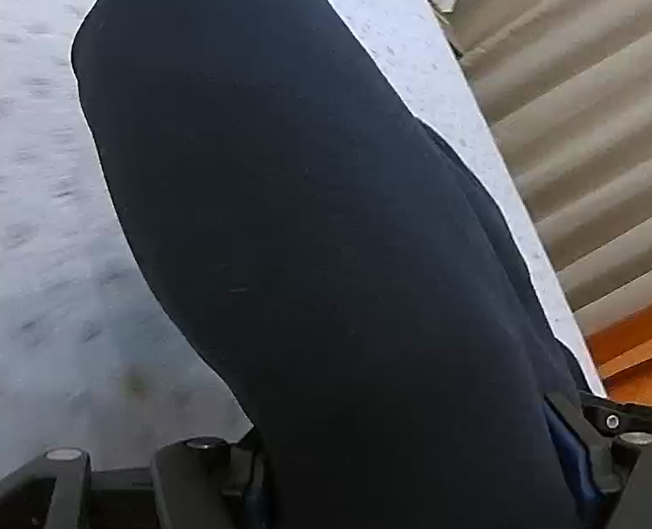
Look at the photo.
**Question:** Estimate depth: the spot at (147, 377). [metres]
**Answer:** About 0.315 metres.

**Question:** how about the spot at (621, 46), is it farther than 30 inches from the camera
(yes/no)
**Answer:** Yes.

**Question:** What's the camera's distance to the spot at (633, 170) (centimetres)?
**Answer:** About 162.8 centimetres.

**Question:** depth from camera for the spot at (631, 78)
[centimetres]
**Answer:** About 168.3 centimetres.

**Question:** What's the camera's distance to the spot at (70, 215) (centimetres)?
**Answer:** About 32.7 centimetres.

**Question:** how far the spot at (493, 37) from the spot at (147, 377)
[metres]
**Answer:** About 2.053 metres.

